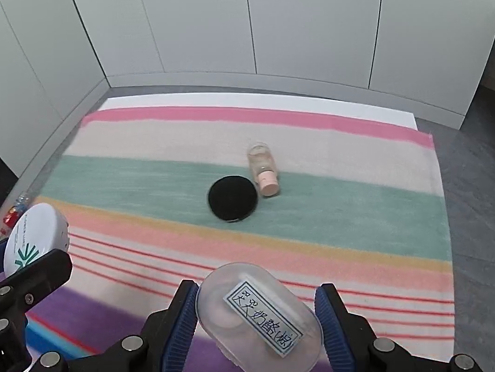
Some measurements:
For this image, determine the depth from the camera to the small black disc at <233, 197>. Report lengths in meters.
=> 0.303
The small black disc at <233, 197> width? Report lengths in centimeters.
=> 5.1
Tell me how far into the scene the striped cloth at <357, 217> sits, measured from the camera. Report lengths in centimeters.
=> 28.6
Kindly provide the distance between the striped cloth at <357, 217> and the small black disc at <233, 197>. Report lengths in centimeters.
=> 13.2
